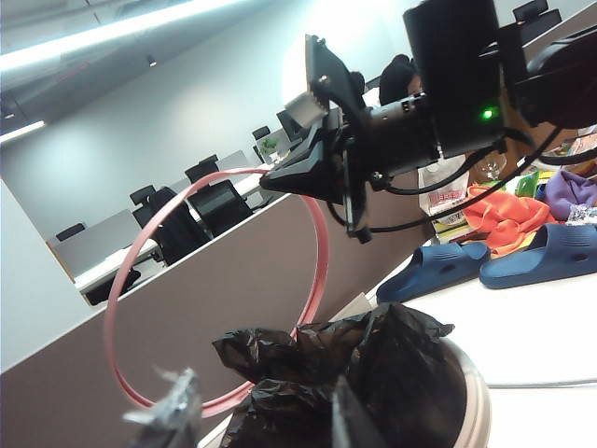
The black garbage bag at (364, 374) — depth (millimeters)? It's 295 millimeters away.
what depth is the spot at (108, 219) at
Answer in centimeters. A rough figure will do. 404 centimeters or so.
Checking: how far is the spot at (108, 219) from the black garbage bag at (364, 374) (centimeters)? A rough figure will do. Approximately 421 centimeters.
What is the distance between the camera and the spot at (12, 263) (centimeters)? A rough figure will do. 201 centimeters or so.
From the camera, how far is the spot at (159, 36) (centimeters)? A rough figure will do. Its depth is about 544 centimeters.
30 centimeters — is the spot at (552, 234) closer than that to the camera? no
